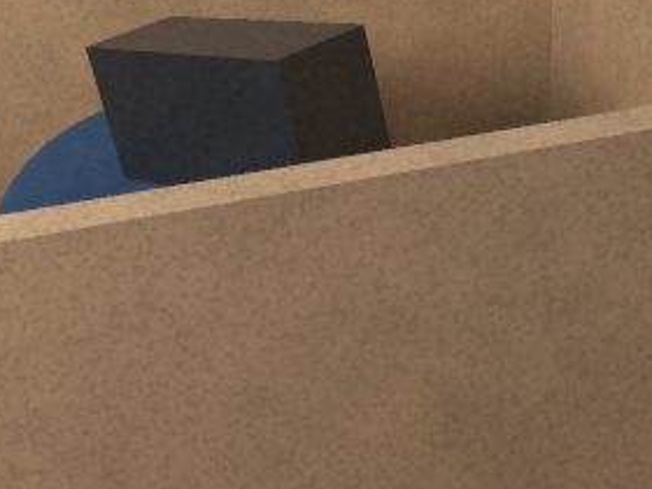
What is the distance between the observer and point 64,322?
15.53 inches

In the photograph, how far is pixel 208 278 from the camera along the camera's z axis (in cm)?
39.7

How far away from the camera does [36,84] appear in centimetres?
77.4

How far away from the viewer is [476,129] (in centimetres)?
84.8

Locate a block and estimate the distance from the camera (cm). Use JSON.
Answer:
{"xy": [236, 96], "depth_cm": 59.2}

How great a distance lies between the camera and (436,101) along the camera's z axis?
83.2cm

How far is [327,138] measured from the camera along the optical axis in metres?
0.584

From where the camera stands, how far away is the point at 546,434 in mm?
459

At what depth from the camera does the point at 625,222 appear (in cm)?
42.0
